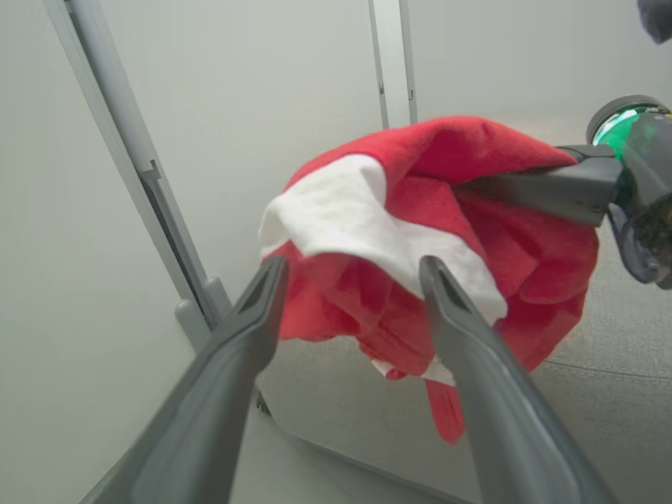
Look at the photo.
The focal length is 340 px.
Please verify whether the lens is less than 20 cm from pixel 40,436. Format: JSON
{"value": false}
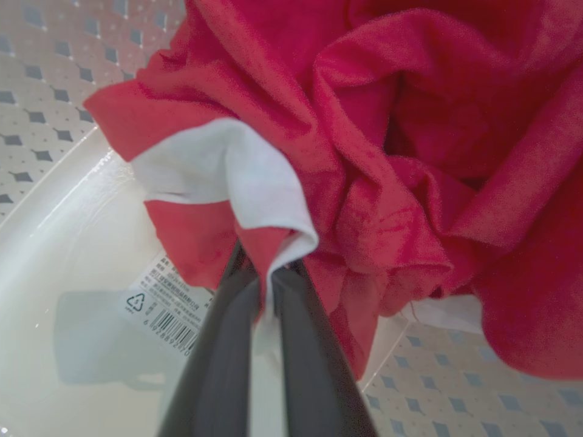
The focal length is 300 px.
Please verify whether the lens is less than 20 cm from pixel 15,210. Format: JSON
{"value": true}
